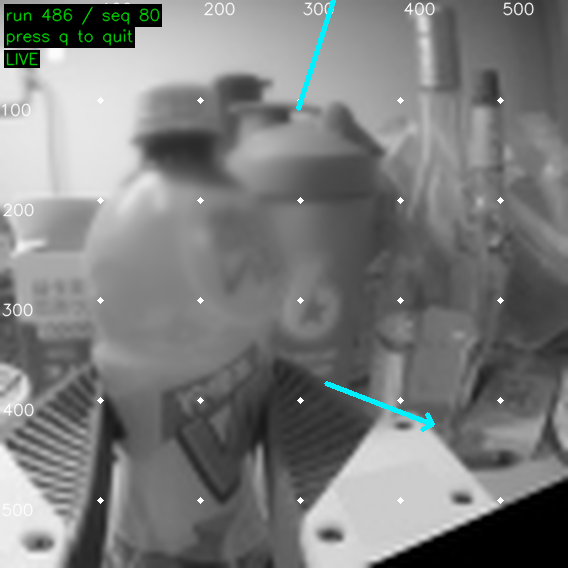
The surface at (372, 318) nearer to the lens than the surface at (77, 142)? Yep.
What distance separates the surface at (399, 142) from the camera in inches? I'd say 14.1 in.
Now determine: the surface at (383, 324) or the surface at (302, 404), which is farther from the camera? Looks like the surface at (383, 324).
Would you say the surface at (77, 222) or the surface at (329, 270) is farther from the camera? the surface at (77, 222)
